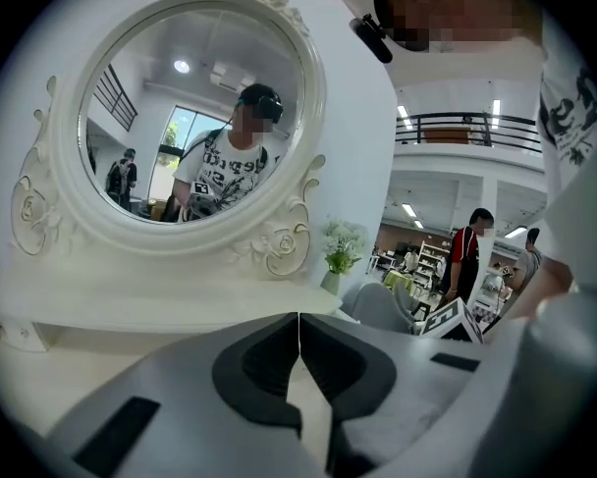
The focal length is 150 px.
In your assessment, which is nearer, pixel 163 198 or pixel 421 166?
pixel 163 198

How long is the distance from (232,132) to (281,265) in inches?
11.87

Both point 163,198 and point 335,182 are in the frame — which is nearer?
point 163,198

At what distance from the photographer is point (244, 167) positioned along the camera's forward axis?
26.7cm

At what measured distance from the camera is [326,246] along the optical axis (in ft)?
1.105

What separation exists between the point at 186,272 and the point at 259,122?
326 millimetres

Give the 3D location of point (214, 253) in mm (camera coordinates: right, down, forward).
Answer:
(-153, 27, 250)

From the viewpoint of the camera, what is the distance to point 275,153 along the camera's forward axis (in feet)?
0.943

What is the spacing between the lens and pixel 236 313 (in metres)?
0.201

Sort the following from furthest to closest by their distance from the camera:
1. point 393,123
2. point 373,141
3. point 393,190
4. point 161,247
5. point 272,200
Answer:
point 393,190
point 393,123
point 373,141
point 272,200
point 161,247

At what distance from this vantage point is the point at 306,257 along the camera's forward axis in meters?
0.389

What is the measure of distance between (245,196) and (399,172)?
3335mm

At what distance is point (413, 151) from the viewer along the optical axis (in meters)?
2.106

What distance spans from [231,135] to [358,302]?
77.3cm

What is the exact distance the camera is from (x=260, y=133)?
26.8 centimetres

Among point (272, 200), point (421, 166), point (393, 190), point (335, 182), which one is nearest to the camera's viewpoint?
point (272, 200)

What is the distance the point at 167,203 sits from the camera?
0.201 metres

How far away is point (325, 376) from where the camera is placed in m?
0.071

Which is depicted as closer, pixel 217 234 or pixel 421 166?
pixel 217 234

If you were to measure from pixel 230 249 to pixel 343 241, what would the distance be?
0.243 meters

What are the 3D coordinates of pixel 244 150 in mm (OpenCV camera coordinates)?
(-107, -175, 260)

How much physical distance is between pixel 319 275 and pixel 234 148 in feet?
1.268

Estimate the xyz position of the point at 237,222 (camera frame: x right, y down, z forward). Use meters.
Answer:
(-0.109, -0.030, 0.252)
